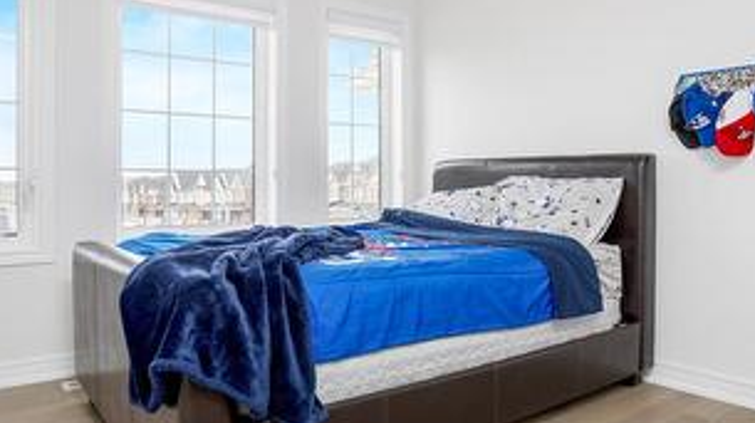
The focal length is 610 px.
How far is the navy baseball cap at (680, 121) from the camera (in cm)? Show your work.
Edge pixels: (671, 99), (690, 149)
Physical size ≈ 25.1 cm
Size in the image = √((690 − 671)² + (149 − 99)²) = 53 px
Distance from the camera = focal length × physical size ÷ size in the image = 610 × 25.1 ÷ 53 = 288.9 cm
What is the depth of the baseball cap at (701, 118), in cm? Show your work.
Edge pixels: (719, 93), (703, 147)
Physical size ≈ 25.6 cm
Size in the image = √((719 − 703)² + (147 − 93)²) = 56 px
Distance from the camera = focal length × physical size ÷ size in the image = 610 × 25.6 ÷ 56 = 278.9 cm
